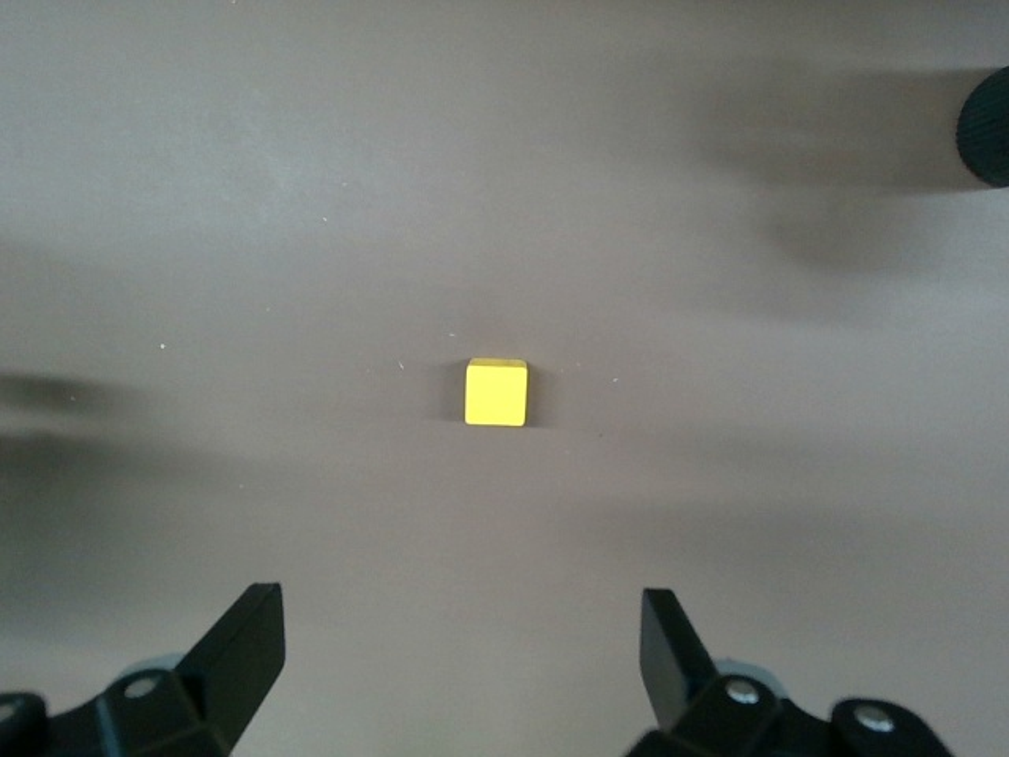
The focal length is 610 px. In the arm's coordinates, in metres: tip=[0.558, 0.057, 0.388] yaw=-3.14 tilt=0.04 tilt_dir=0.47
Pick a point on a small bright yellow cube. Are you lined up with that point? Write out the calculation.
Small bright yellow cube: pixel (495, 382)
Going straight down, the gripper lands at: (506, 398)
Gap right in the picture ≈ -0.009 m
Gap up in the picture ≈ 0.013 m
Picture right, in the arm's axes = (cos(yaw), sin(yaw)) = (cos(-3.14), sin(-3.14)) = (-1.000, -0.002)
Picture up, in the arm's axes = (-sin(yaw), cos(yaw)) = (0.002, -1.000)
Move = gap right × picture right + gap up × picture up = -0.009 × (-1.000, -0.002) + 0.013 × (0.002, -1.000) = (0.009, -0.013) m
Target = tip + move = (0.558, 0.057) + (0.009, -0.013) = (0.567, 0.044) m
Length of the move = √(0.009² + (-0.013)²) = 0.016 m
Lined up (within 0.02 m)? 0.016 < 0.02, so yes
